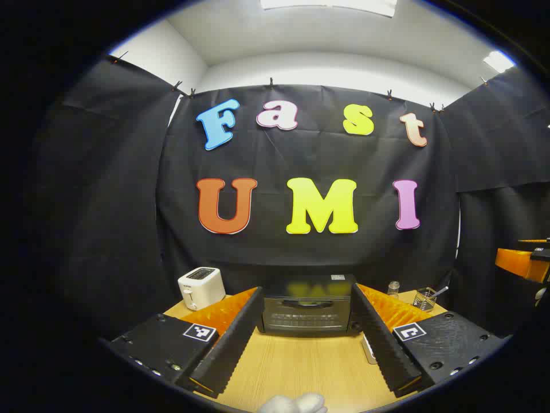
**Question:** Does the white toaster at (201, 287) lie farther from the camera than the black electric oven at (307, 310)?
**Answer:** yes

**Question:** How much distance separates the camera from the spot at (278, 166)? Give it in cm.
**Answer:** 84.7cm

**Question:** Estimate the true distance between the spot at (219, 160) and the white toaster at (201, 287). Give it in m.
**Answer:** 0.652m

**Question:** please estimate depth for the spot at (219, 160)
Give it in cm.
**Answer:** 86.6cm

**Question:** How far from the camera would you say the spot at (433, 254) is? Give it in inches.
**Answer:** 26.3in

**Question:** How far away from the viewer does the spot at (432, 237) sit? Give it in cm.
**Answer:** 68.0cm

